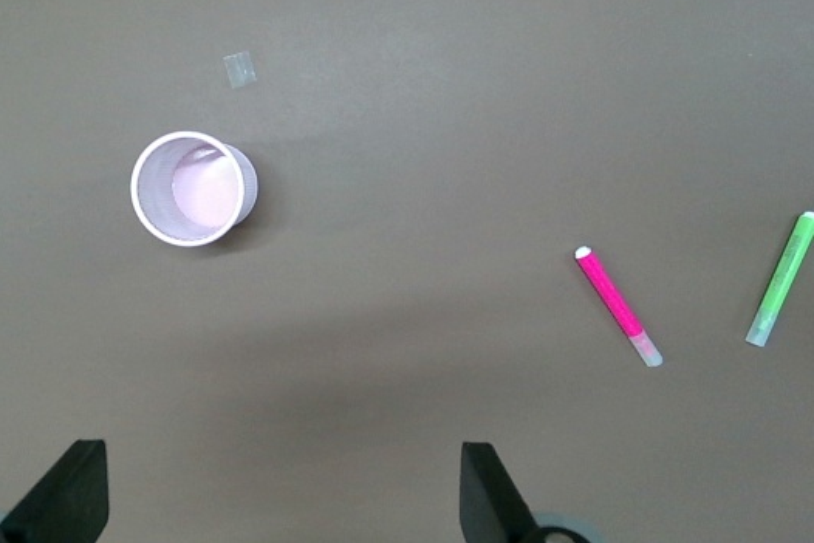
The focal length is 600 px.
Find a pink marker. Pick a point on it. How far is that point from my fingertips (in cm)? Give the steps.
Where the fingertips would meet: at (285, 456), depth ≈ 16.4 cm
Pink marker: at (588, 260), depth ≈ 54.9 cm
Ahead = object depth - fingertip depth = 54.9 - 16.4 = 38.5 cm
Right of the fingertips ≈ 25.4 cm
Down from the fingertips ≈ -3.4 cm
Total distance = √(ahead² + right² + down²) = √(38.5² + 25.4² + (-3.4)²) = 46.2 cm
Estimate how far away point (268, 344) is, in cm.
56.8
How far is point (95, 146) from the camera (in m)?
0.553
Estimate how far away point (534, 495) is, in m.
0.577
